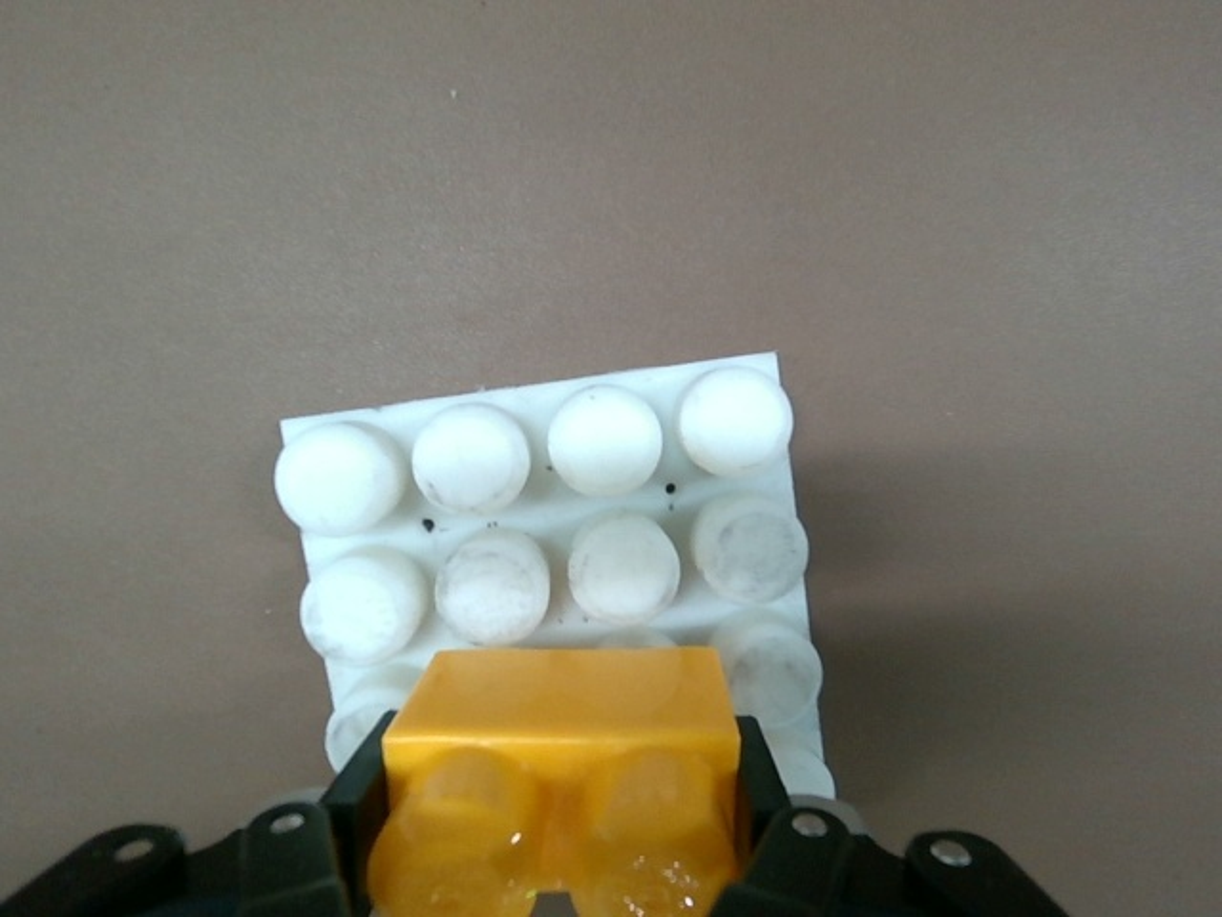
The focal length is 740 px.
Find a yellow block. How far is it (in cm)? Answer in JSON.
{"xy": [548, 768], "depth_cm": 12.4}
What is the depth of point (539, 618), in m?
0.184
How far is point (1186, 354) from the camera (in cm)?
20.5
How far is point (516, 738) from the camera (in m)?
0.125
